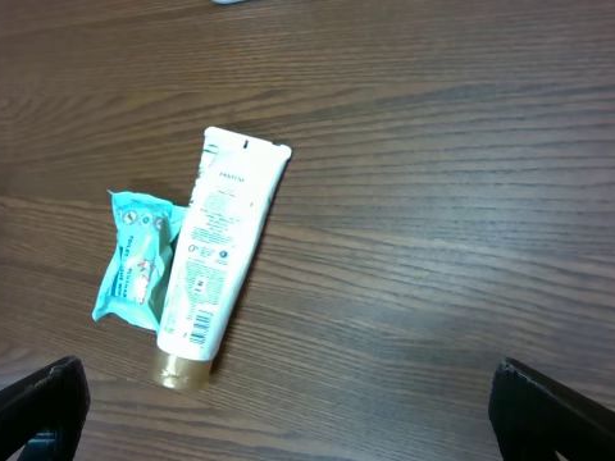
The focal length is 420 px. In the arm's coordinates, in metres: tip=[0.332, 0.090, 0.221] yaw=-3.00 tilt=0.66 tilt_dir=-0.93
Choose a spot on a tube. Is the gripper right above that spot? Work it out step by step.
Tube: pixel (244, 161)
Going straight down, the gripper lands at: (396, 316)
Error right in the image ≈ -0.120 m
Error up in the image ≈ 0.125 m
Image right, in the arm's axes = (cos(yaw), sin(yaw)) = (cos(-3.00), sin(-3.00)) = (-0.990, -0.141)
Image up, in the arm's axes = (-sin(yaw), cos(yaw)) = (0.141, -0.990)
Move = error right · image right + error up · image up = -0.120 · (-0.990, -0.141) + 0.125 · (0.141, -0.990) = (0.136, -0.107) m
Target = tip + move = (0.332, 0.090) + (0.136, -0.107) = (0.468, -0.017) m
Distance to move = √(0.136² + (-0.107)²) = 0.173 m
Lined up (within 0.02 m)? 0.173 ≥ 0.02, so no
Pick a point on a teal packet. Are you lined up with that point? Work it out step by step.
Teal packet: pixel (150, 217)
Going straight down, the gripper lands at: (396, 316)
Error right in the image ≈ -0.209 m
Error up in the image ≈ 0.082 m
Image right, in the arm's axes = (cos(yaw), sin(yaw)) = (cos(-3.00), sin(-3.00)) = (-0.990, -0.141)
Image up, in the arm's axes = (-sin(yaw), cos(yaw)) = (0.141, -0.990)
Move = error right · image right + error up · image up = -0.209 · (-0.990, -0.141) + 0.082 · (0.141, -0.990) = (0.218, -0.052) m
Target = tip + move = (0.332, 0.090) + (0.218, -0.052) = (0.550, 0.038) m
Distance to move = √(0.218² + (-0.052)²) = 0.224 m
Lined up (within 0.02 m)? 0.224 ≥ 0.02, so no
